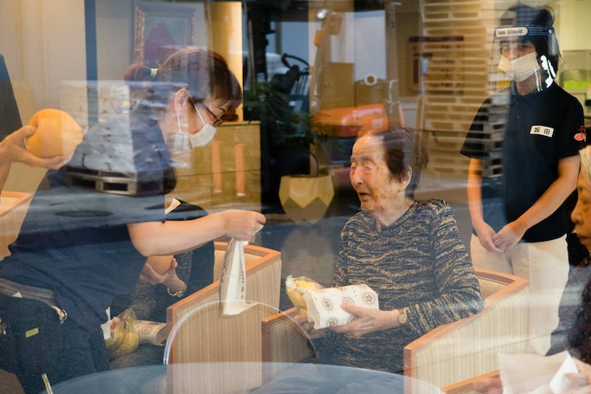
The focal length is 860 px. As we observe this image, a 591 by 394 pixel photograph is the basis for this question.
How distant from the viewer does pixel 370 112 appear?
26.6 feet

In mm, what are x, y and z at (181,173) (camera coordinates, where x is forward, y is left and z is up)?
(5981, 788, 161)

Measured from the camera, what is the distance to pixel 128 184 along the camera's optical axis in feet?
8.48

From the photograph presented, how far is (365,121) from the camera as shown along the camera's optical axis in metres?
7.67

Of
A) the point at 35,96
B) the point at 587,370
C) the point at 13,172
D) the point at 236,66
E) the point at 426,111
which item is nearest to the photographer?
the point at 587,370

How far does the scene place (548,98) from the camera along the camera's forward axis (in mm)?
3222

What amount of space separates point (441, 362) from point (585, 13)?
6.20 m

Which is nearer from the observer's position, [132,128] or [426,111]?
[132,128]

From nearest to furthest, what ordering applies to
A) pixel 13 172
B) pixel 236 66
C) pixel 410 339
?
pixel 410 339, pixel 13 172, pixel 236 66

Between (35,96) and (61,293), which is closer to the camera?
(61,293)

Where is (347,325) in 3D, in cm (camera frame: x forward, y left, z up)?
(231, -14, -34)

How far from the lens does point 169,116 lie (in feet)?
7.83

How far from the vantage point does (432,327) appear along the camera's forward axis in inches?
86.9

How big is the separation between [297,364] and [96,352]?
1.83ft

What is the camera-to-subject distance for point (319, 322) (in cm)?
230

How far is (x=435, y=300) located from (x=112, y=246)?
2.90 feet

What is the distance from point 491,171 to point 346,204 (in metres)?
2.12

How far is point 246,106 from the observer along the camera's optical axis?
7143mm

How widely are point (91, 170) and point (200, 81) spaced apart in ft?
1.46

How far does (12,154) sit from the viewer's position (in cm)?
296

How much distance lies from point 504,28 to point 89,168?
2.00 metres

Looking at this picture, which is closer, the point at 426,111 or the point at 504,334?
the point at 504,334

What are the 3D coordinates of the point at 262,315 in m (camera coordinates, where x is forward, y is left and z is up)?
(2.46, 0.09, -0.34)
